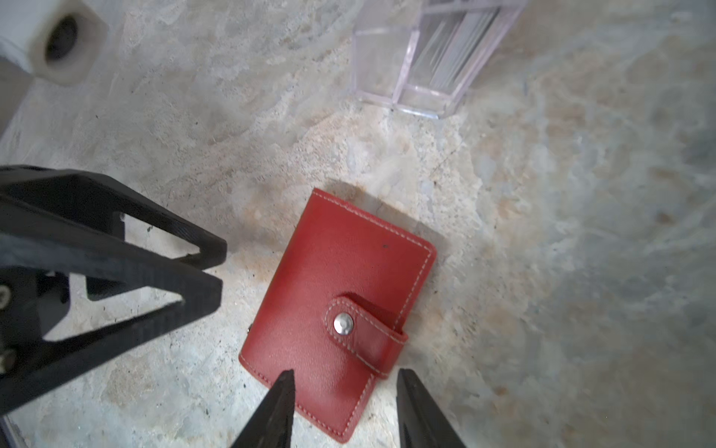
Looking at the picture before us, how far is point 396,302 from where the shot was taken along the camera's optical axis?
0.392 ft

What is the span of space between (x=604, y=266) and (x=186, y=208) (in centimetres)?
26.3

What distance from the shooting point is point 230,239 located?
7.27 inches

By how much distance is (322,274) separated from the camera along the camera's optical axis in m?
0.13

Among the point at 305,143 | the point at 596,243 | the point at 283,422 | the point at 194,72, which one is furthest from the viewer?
the point at 194,72

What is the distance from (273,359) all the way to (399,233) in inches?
3.57

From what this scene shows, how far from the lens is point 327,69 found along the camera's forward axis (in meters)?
0.17

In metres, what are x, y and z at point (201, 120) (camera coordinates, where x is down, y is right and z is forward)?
(-0.097, -0.122, 0.214)

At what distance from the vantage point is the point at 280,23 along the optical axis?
19.6cm

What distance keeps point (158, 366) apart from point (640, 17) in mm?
342

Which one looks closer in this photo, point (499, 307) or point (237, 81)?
point (499, 307)

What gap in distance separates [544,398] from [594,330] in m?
0.03

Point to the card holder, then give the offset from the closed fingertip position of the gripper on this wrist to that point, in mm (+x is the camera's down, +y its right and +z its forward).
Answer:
[321,264], offset (-40, -11, 39)

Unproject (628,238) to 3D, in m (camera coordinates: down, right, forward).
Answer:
(-0.002, 0.120, 0.106)

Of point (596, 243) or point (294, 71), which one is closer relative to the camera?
point (596, 243)

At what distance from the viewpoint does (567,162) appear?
0.12 meters

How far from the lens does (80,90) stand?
0.30 meters

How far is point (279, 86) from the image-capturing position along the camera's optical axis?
18.8 cm
